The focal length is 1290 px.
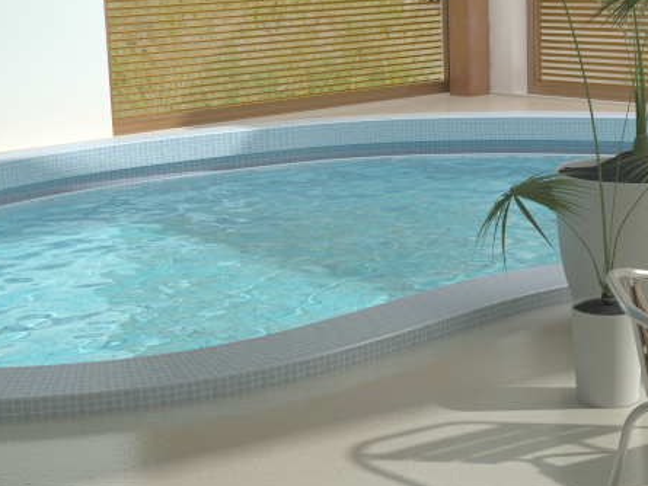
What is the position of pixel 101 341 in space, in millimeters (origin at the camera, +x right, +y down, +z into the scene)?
(-1059, 466, 6230)

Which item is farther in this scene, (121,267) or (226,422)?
(121,267)

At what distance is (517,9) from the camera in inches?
517

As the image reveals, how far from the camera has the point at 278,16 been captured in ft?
60.4

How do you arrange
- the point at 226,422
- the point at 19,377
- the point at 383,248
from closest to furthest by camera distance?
the point at 226,422 < the point at 19,377 < the point at 383,248

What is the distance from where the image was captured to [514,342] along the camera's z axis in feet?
16.6

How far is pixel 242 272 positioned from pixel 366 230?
4.07 feet

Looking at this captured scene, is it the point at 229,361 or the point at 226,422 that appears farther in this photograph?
the point at 229,361

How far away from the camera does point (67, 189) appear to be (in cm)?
1025

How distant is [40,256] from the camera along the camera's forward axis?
8.05m

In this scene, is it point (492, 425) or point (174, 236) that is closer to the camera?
point (492, 425)

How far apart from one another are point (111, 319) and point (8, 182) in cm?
349

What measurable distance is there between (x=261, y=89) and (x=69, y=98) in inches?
313

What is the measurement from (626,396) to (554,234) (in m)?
3.81

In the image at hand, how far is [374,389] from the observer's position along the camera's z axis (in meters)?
4.60

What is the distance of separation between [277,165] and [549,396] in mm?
6846

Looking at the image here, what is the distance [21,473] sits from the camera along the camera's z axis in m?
4.00

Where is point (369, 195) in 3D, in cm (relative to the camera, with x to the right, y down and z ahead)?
(34, -35, 957)

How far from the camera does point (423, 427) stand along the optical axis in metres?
4.22

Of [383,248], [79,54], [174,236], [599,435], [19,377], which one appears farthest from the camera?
[79,54]

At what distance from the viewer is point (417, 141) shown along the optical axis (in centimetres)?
1137

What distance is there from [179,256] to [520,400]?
382 centimetres

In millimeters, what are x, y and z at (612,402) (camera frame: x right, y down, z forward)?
(963, 532, 4299)
